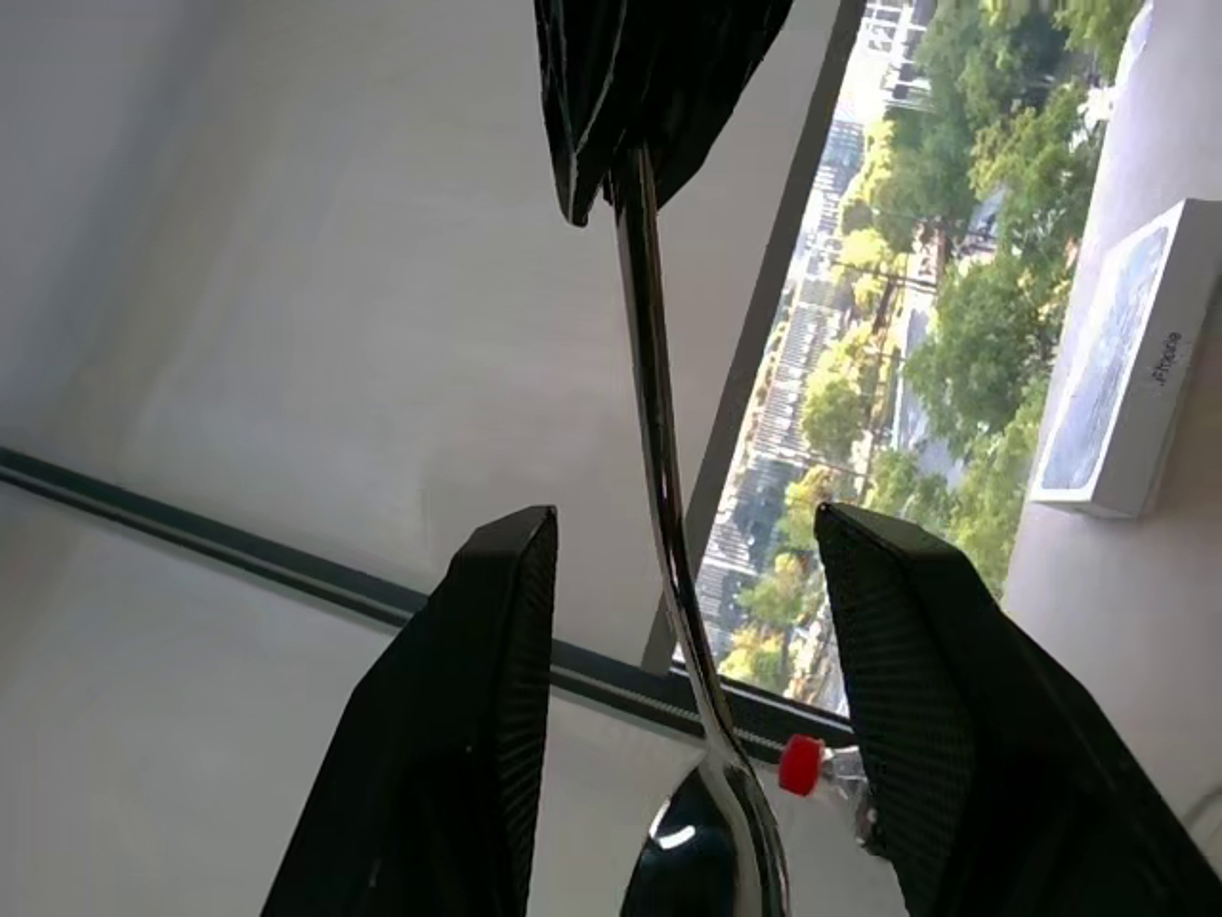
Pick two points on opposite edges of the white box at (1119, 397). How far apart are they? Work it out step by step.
True span ≈ 16.8 cm
Edges: (1086, 510), (1176, 206)
Span in the image = sqrt((1176 - 1086)^2 + (510 - 206)^2) = 317 px
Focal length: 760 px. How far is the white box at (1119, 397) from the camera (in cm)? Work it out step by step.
Distance from the camera = focal length * true span / span in the image = 760 * 16.8 / 317 = 40.3 cm
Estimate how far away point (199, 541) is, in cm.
72.6
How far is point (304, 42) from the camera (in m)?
0.774
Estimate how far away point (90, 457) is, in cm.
77.6
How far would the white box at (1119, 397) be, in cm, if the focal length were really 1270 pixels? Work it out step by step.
Distance from the camera = focal length * true span / span in the image = 1270 * 16.8 / 317 = 67.3 cm
